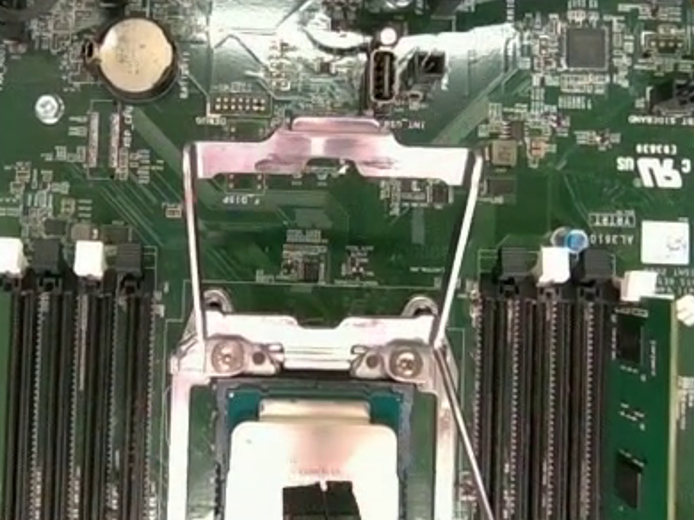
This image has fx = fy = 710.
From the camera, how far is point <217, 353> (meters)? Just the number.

0.181

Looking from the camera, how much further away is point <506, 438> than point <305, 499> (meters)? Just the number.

0.046

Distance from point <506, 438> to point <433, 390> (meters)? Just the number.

0.023

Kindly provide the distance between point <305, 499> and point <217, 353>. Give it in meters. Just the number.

0.049

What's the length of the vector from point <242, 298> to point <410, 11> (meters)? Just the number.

0.091

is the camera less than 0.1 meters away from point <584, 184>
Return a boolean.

false

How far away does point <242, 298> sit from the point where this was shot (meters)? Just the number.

0.188

